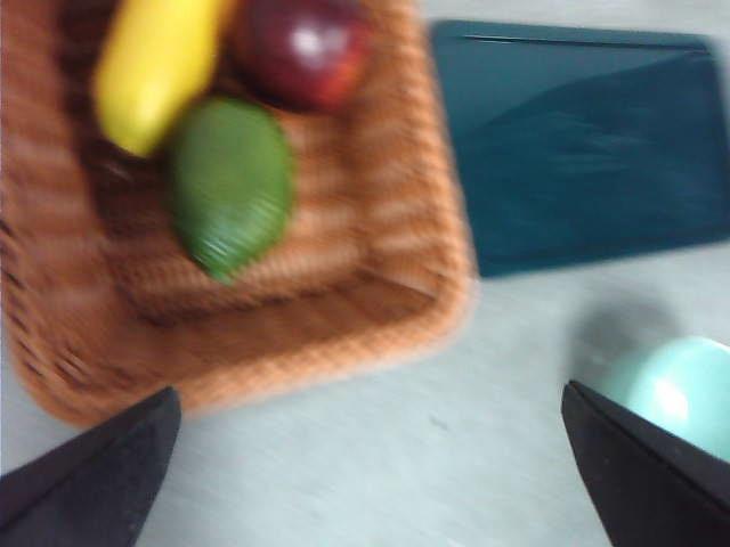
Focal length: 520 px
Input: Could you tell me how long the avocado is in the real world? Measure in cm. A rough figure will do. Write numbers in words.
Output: Eight centimetres.
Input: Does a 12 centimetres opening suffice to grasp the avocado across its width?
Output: Yes.
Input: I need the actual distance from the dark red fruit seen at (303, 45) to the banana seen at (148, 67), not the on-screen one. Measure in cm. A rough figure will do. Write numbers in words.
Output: Seven centimetres.
